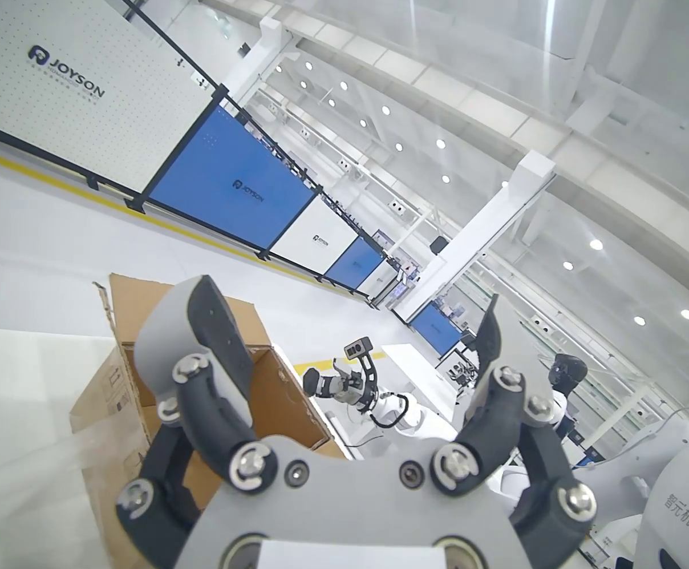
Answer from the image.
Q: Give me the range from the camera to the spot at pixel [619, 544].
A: Looks like 306 cm.
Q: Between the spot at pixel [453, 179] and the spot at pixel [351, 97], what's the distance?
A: My estimate is 491 cm.
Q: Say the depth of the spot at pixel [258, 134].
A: It's roughly 244 cm from the lens.
